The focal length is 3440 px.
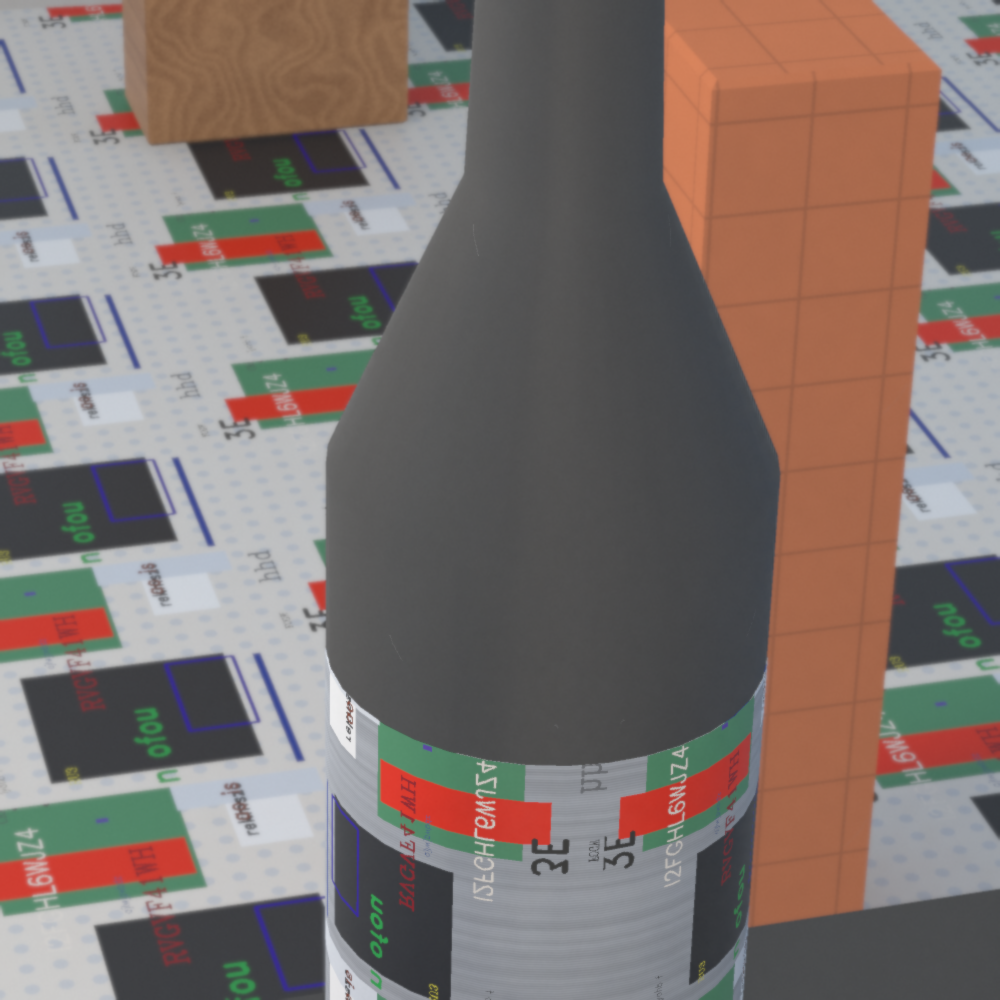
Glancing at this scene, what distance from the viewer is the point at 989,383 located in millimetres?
2780

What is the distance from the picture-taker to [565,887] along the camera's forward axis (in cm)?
57.2

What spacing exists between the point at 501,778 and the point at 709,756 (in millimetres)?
36

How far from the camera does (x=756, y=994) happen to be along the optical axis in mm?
753

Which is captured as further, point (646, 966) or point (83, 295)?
point (83, 295)

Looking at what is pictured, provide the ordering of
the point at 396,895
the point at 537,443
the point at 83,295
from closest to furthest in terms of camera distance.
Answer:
the point at 537,443, the point at 396,895, the point at 83,295

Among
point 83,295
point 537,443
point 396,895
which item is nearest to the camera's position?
point 537,443

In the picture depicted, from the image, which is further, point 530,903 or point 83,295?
point 83,295

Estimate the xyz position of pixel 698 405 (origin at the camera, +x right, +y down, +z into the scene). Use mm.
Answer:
(32, -15, 549)

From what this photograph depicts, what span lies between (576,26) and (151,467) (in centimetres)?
212.2

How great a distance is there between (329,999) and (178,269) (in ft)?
7.668

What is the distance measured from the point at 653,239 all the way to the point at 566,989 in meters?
0.131

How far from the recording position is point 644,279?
542mm

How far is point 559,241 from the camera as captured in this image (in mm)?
537

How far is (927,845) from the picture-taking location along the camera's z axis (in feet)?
7.266

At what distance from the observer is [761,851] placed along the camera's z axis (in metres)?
2.036

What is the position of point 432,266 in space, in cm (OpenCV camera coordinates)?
(-1.1, -3.7, 55.1)

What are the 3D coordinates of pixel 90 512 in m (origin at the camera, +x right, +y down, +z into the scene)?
(-0.305, 0.009, 2.562)

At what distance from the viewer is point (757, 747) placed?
0.591 metres

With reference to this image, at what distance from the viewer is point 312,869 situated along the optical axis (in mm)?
2175

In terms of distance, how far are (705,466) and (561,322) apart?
0.034 metres

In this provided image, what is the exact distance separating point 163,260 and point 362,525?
7.902 ft
